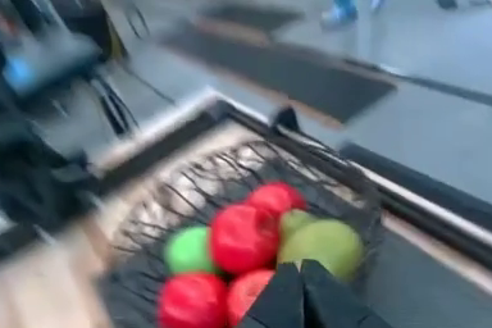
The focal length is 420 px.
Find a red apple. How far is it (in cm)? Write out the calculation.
Position in the image: (191, 308)
Endpoints: (158, 310), (226, 310)
Size in the image = 226 - 158 = 68 px
Actual size ~ 7.2 cm
Distance from the camera = focal length * actual size / size in the image = 420 * 7.2 / 68 = 44.5 cm
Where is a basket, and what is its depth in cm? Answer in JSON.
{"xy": [219, 176], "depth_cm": 71.9}
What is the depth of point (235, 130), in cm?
82.3
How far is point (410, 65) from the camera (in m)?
2.55
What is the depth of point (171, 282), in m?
0.46
